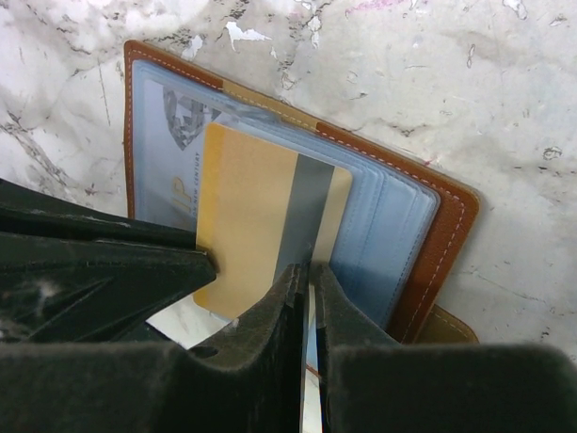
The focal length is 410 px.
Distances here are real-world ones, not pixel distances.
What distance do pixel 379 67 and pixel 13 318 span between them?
14.3 cm

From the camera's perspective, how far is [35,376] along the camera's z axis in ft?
0.112

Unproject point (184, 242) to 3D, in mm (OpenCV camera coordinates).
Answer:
(-42, 11, 173)

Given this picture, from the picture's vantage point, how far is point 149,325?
26.7 centimetres

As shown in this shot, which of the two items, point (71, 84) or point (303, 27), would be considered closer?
point (303, 27)

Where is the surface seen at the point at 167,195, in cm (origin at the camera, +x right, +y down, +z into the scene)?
(-5.4, -0.9, 18.9)

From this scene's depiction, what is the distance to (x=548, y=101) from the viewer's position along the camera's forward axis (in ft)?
0.307

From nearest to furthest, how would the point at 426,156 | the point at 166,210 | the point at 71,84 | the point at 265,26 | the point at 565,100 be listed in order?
1. the point at 565,100
2. the point at 426,156
3. the point at 265,26
4. the point at 166,210
5. the point at 71,84

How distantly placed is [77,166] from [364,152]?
19.6 cm

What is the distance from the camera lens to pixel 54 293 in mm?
143

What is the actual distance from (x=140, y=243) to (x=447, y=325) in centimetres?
11.7

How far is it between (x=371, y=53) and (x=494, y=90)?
3.7 centimetres

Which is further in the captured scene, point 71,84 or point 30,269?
point 71,84

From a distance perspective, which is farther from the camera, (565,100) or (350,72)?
(350,72)

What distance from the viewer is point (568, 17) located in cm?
8.6

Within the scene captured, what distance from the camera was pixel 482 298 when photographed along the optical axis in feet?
0.392

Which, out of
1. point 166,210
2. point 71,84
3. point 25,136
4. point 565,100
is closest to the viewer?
point 565,100

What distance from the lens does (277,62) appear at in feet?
0.461

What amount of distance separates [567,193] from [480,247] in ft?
0.090

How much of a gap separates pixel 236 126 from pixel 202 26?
0.043 m

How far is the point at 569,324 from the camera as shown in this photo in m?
0.105

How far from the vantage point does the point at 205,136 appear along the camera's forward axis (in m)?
0.149

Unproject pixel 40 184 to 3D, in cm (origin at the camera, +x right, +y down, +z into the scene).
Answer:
(-17.0, -2.2, 29.7)
